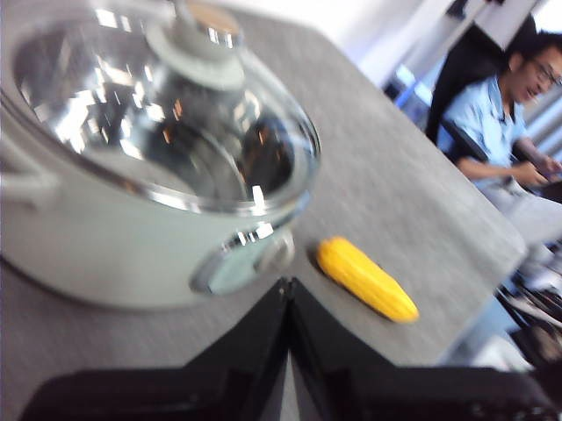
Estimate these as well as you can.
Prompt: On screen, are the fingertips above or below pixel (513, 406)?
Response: Above

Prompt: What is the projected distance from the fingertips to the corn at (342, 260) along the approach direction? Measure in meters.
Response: 0.287 meters

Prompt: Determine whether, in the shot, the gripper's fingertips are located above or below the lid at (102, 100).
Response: Below

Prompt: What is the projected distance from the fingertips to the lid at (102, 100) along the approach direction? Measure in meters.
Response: 0.249 meters

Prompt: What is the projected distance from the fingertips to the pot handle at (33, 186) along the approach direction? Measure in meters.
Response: 0.083 meters

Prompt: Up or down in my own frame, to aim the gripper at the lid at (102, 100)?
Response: Up

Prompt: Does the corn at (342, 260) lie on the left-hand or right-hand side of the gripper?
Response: Right

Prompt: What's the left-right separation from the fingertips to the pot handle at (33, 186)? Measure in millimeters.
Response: Left: 125 millimeters

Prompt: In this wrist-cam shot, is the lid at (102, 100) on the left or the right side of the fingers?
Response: Left

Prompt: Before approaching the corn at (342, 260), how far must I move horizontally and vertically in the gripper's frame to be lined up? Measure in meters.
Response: Right: 0.060 meters and down: 0.134 meters

